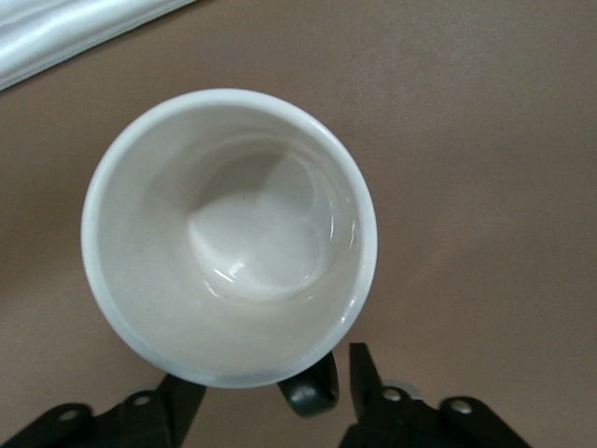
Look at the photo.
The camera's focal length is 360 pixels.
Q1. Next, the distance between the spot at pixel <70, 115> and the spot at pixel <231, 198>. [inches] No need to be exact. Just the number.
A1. 4

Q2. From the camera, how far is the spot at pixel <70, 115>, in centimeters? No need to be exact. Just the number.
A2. 20

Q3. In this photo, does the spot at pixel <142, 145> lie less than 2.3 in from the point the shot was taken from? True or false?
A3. false

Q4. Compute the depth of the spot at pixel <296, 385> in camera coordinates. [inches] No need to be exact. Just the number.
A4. 5

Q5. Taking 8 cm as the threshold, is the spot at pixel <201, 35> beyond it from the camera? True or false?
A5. true

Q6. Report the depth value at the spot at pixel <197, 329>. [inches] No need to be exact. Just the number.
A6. 6

